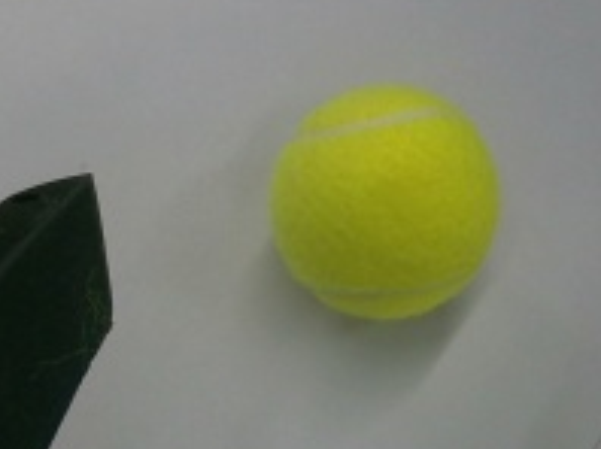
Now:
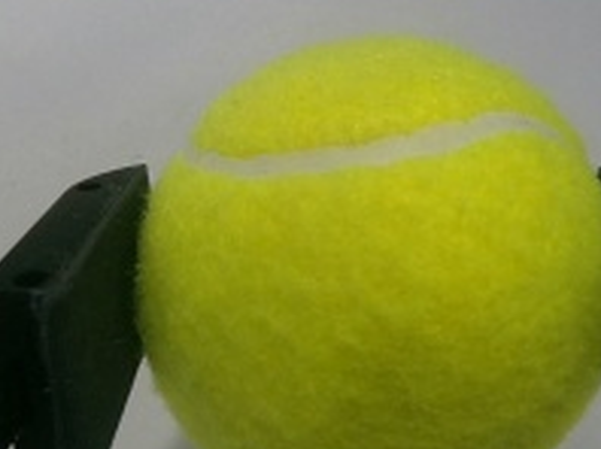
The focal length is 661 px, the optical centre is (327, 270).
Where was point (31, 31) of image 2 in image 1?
[150, 66]
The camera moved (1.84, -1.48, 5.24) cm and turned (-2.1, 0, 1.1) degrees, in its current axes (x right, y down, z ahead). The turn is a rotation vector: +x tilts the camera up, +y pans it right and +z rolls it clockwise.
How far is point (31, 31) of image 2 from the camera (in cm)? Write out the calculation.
Same point in image 1: (150, 66)
Lens distortion: small
With the camera's turn undone = (150, 66) rotated by (2.1, 0, -1.1) degrees = (144, 43)
Parallax in x = 144 - 31 = 113 px
Pixels from centre = 144 - 327 = -183 px
Depth = (focal length * move right - pixels from centre * move ahead) / parallax = (661 * 1.84 - (-183) * 5.24) / 113 = (1216.24 - (-958.92)) / 113 = 2175.16 / 113 = 19.2 cm
